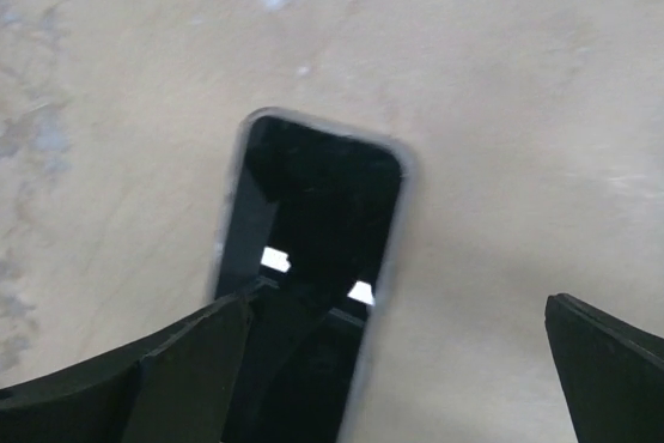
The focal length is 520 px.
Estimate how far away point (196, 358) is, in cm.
11.0
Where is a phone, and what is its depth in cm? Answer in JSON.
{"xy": [308, 235], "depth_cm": 21.4}
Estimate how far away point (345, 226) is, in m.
0.210
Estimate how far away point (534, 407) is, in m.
0.206
